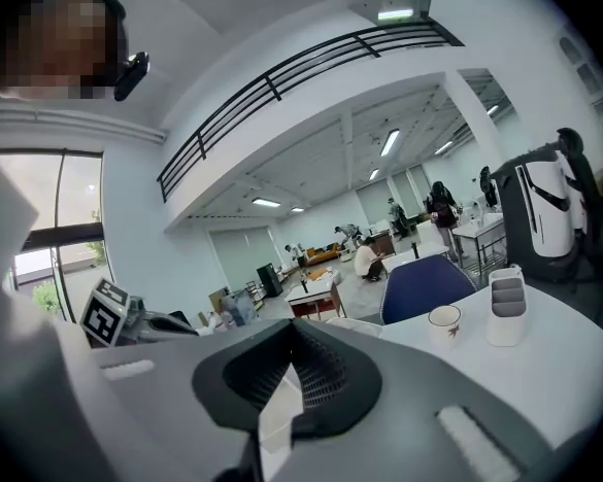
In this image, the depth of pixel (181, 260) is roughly 274.2 centimeters.
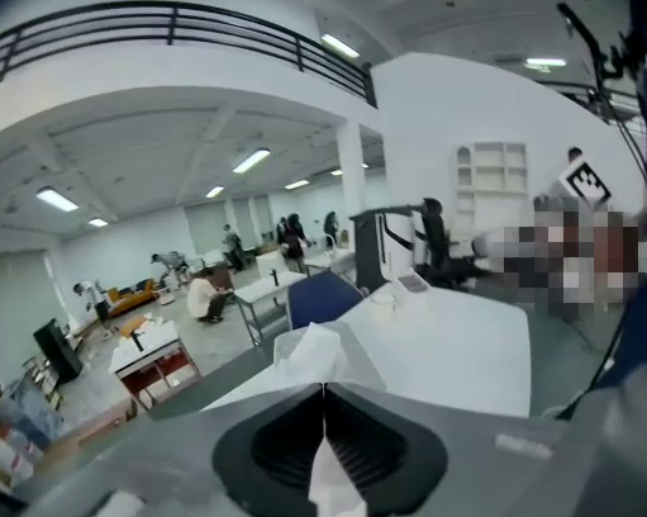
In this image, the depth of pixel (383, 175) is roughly 490.4 centimeters.
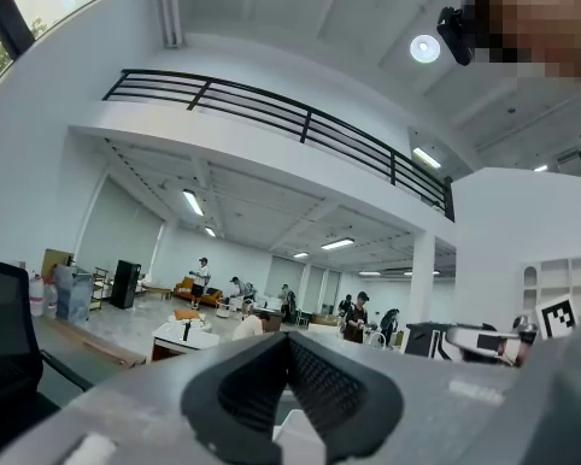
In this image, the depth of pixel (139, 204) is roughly 353.6 centimeters.
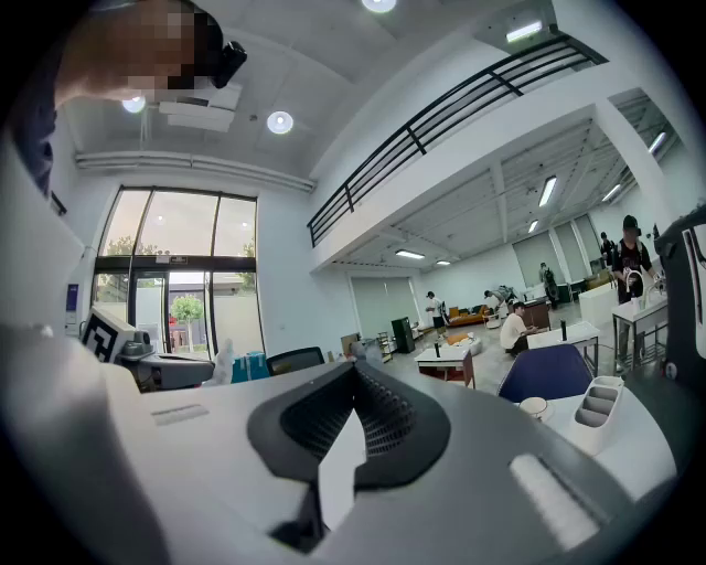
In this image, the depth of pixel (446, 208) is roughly 251.0 centimeters.
